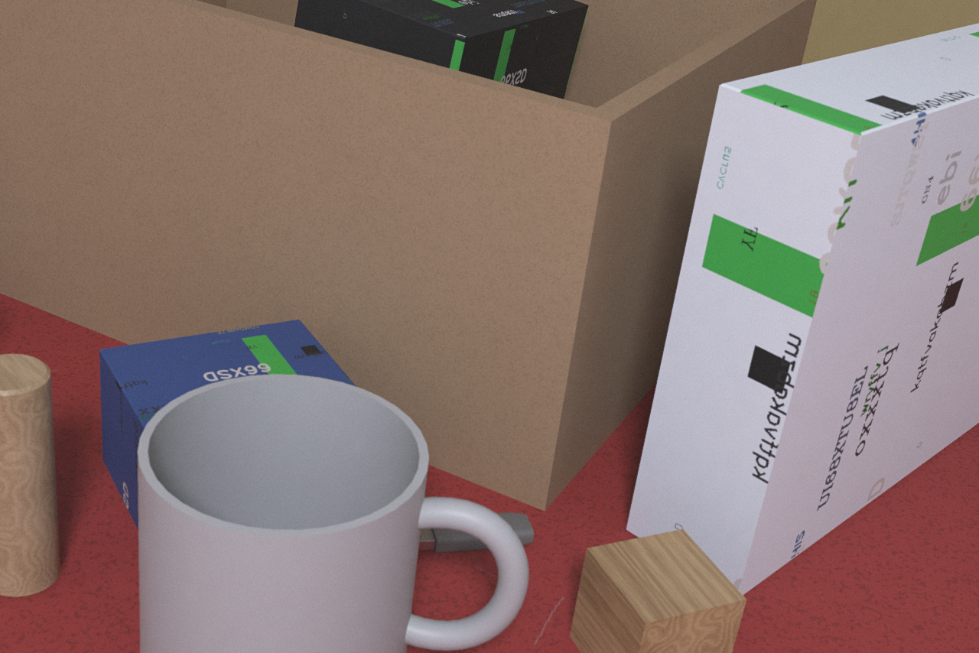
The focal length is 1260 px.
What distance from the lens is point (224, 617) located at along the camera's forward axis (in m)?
0.371

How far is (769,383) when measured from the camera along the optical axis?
1.479 feet

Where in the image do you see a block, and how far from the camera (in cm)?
(655, 599), 42.1 cm

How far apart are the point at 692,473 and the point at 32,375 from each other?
0.243 meters

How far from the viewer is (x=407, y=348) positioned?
52.7 centimetres

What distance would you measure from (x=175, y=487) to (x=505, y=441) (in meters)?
0.149

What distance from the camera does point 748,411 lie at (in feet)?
1.510

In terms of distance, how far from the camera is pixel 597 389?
54.0 centimetres

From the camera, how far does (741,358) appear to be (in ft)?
1.496

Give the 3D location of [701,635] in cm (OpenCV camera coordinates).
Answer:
(7.1, 10.4, 42.6)

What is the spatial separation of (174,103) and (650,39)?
1.015 ft

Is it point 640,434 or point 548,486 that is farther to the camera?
point 640,434

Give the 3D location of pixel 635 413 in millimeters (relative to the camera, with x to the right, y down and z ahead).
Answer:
(70, 41, 605)

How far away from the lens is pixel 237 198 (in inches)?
21.24

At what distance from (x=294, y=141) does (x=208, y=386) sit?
0.441 feet

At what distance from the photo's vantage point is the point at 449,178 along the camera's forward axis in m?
0.487

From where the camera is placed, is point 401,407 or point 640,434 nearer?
point 401,407

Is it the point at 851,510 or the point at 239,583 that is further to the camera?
the point at 851,510
